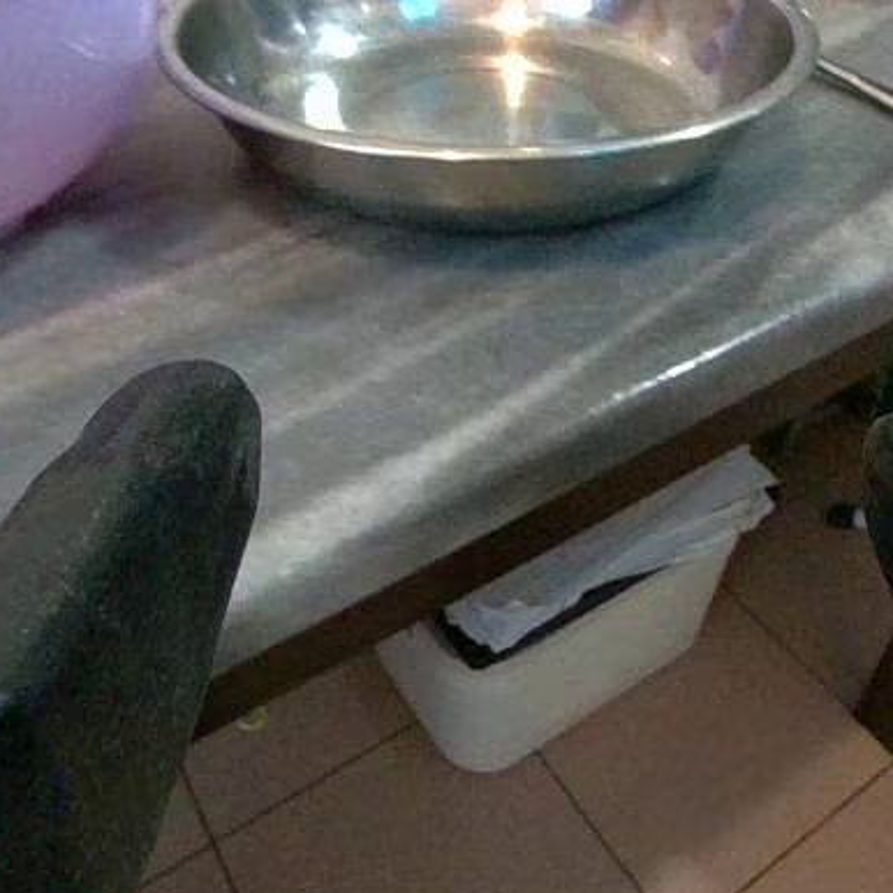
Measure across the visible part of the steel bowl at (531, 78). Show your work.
Physical span ≈ 14.0 cm
Edges: (174, 78), (803, 78)
Apparent span = 803 - 174 = 629 px
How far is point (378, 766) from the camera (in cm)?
85.6
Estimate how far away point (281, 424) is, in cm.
16.8
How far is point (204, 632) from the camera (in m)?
0.085
